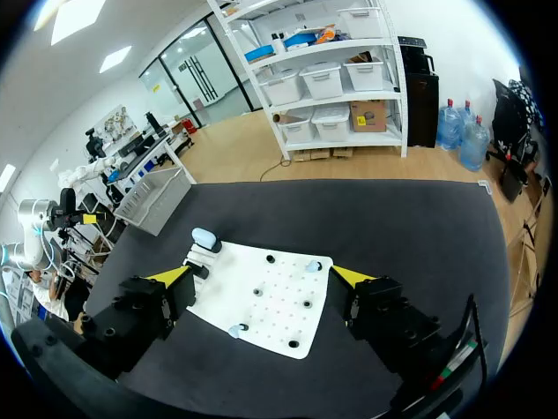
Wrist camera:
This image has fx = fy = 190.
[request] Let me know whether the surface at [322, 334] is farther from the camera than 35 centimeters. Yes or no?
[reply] No.
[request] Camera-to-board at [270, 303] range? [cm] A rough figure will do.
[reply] Depth: 25 centimeters.
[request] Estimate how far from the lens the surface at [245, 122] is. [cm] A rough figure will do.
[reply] I'd say 309 centimeters.
